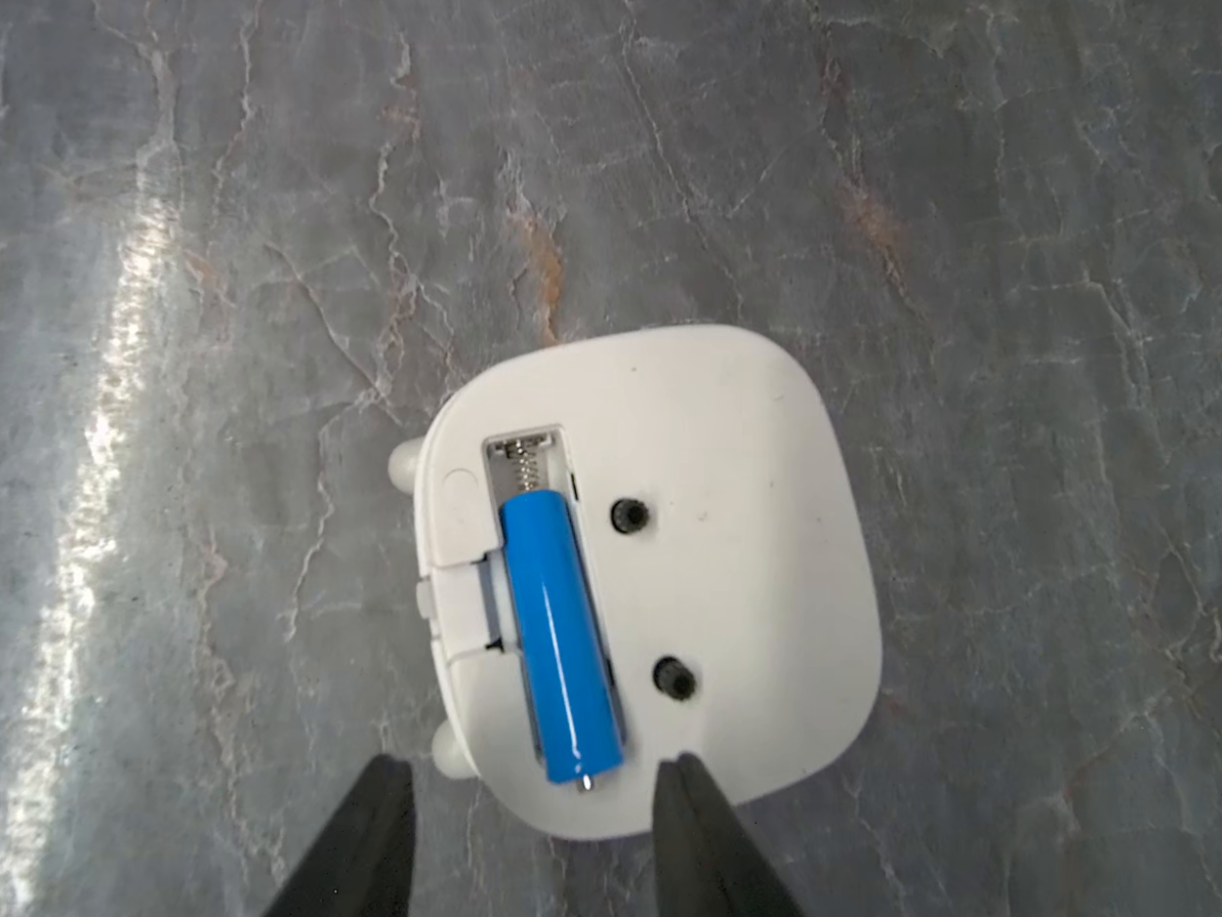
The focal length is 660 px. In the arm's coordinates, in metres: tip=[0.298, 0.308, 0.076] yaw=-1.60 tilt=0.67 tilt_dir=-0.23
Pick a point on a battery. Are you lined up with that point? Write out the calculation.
Battery: at (559, 646)
Spot straight below the gripper: (510, 749)
Error right in the picture ≈ 0.008 m
Error up in the picture ≈ 0.017 m
Picture right, in the arm's axes = (cos(yaw), sin(yaw)) = (cos(-1.60), sin(-1.60)) = (-0.029, -1.000)
Picture up, in the arm's axes = (-sin(yaw), cos(yaw)) = (1.000, -0.029)
Move = error right × picture right + error up × picture up = 0.008 × (-0.029, -1.000) + 0.017 × (1.000, -0.029) = (0.017, -0.008) m
New position = tip + move = (0.298, 0.308) + (0.017, -0.008) = (0.315, 0.300) m
Length of the move = √(0.017² + (-0.008)²) = 0.019 m
Lined up (within 0.02 m)? 0.019 < 0.02, so yes
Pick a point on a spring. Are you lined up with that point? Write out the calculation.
Spring: at (525, 464)
Spot straight below the gripper: (510, 749)
Error right in the picture ≈ 0.003 m
Error up in the picture ≈ 0.050 m
Picture right, in the arm's axes = (cos(yaw), sin(yaw)) = (cos(-1.60), sin(-1.60)) = (-0.029, -1.000)
Picture up, in the arm's axes = (-sin(yaw), cos(yaw)) = (1.000, -0.029)
Move = error right × picture right + error up × picture up = 0.003 × (-0.029, -1.000) + 0.050 × (1.000, -0.029) = (0.050, -0.004) m
New position = tip + move = (0.298, 0.308) + (0.050, -0.004) = (0.348, 0.304) m
Length of the move = √(0.050² + (-0.004)²) = 0.050 m
Lined up (within 0.02 m)? 0.050 ≥ 0.02, so no
